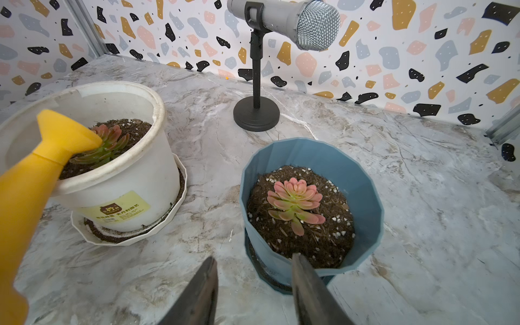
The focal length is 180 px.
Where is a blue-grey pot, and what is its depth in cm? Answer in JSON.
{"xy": [296, 151], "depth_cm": 23.6}
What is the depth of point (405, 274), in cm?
25.0
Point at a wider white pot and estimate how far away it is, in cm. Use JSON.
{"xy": [127, 192], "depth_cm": 20.7}
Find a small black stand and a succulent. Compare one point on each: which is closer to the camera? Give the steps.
Small black stand: at (255, 112), depth ≈ 41.9 cm
Succulent: at (295, 197), depth ≈ 20.3 cm
Compare the depths: 20.3 < 41.9
Answer: succulent
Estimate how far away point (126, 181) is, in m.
0.195
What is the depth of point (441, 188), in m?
0.336
